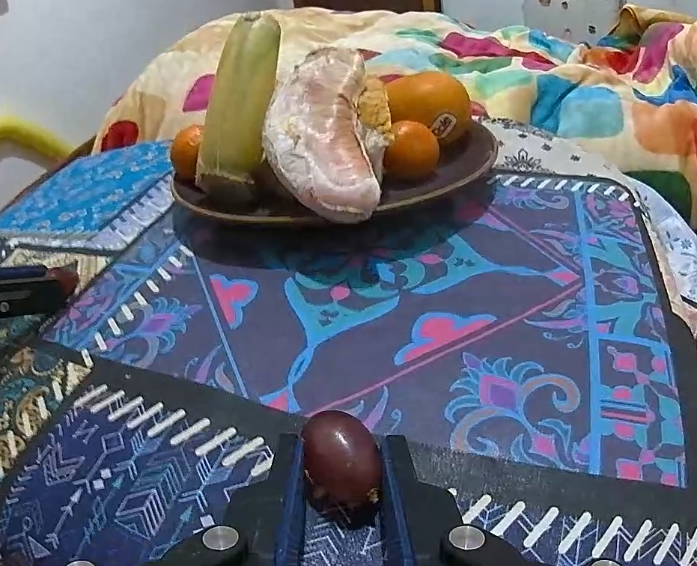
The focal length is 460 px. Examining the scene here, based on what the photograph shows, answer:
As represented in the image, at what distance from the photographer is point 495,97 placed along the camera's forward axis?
0.510m

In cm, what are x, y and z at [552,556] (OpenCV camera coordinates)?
(5.5, 7.0, 9.8)

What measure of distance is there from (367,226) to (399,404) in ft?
0.359

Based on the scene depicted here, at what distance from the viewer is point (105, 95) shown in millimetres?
1450

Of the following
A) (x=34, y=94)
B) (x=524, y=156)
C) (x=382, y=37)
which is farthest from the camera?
(x=34, y=94)

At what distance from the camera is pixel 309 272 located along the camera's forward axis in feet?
0.675

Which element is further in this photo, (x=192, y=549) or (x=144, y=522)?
(x=144, y=522)

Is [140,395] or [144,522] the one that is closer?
[144,522]

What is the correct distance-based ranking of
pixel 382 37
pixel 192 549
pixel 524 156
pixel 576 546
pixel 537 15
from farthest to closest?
pixel 537 15, pixel 382 37, pixel 524 156, pixel 576 546, pixel 192 549

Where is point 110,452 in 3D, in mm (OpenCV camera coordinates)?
(-81, 55, 134)

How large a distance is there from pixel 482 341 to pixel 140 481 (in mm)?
127

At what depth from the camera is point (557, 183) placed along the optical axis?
253 mm

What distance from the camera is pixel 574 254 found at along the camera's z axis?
0.198 metres

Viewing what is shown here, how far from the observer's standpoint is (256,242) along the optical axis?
0.232 m

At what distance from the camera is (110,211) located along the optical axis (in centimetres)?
30.2

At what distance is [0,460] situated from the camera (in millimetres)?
131

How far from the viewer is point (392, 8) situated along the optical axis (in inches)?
92.81

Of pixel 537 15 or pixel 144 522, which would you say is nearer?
pixel 144 522

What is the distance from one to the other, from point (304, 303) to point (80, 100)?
1.615m

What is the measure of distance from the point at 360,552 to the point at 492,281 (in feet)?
0.405

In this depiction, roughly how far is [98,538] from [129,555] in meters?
0.013

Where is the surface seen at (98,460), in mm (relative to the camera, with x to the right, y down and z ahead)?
(-84, 58, 131)

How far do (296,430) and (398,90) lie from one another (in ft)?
0.692
